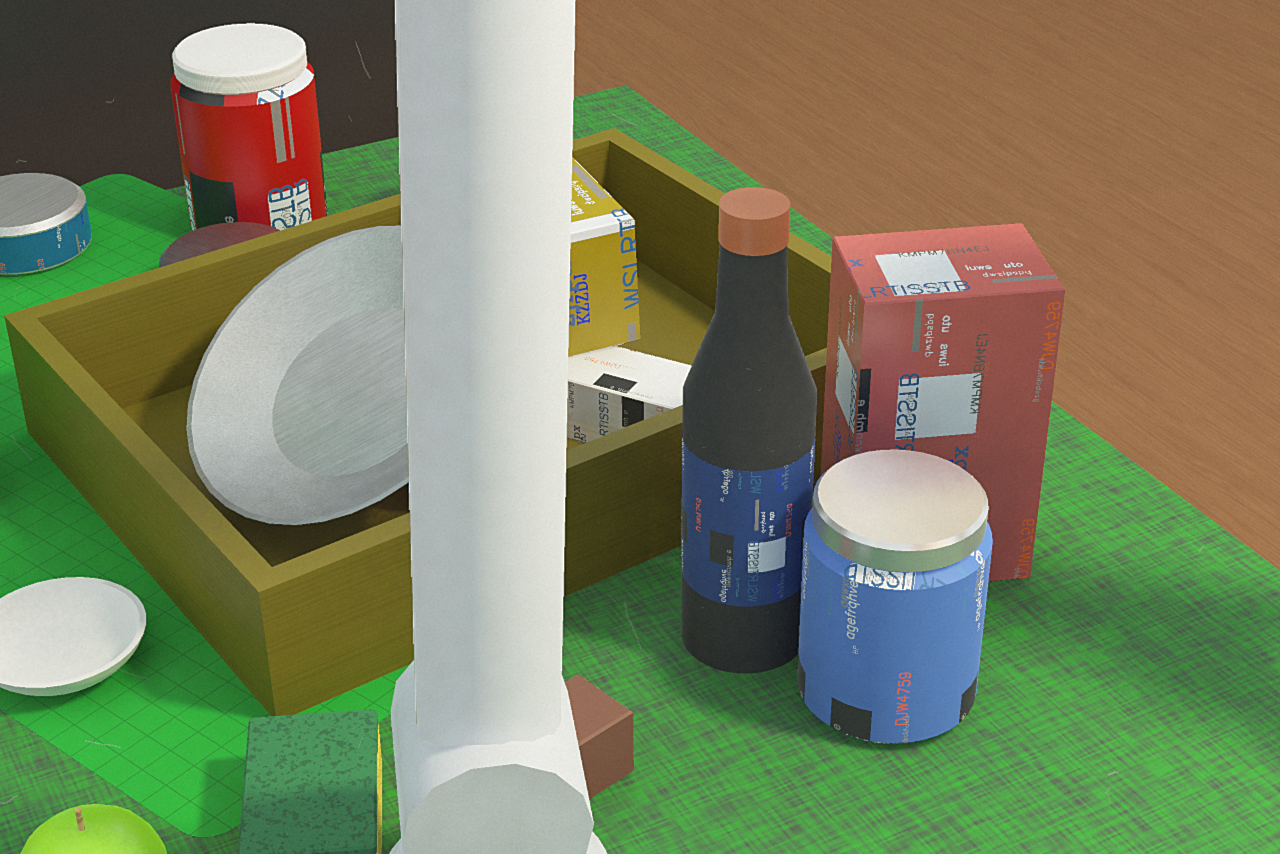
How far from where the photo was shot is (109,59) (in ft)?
4.902

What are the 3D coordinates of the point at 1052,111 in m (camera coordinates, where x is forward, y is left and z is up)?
(2.944, -0.594, 0.454)

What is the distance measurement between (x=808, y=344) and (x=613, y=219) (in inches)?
5.87

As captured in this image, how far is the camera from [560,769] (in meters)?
0.739

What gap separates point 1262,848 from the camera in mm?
863

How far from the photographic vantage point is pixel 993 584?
101.7 centimetres

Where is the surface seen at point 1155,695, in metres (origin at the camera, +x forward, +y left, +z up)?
(0.946, -0.238, -0.124)

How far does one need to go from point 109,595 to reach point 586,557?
0.231m

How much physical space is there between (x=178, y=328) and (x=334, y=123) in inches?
19.43

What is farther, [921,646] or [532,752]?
[921,646]

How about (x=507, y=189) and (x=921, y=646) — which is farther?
(x=921, y=646)

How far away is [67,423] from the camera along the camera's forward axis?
3.488ft

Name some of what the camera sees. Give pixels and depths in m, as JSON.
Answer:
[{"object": "bowl", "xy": [66, 634], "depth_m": 0.982}, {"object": "jar", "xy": [893, 596], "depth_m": 0.867}]

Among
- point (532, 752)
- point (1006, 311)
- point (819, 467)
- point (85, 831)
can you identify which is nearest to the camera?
point (532, 752)

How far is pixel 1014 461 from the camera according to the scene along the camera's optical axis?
980mm

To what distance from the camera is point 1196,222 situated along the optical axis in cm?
265.2

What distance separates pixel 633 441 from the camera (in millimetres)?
991

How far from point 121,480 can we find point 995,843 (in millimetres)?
459
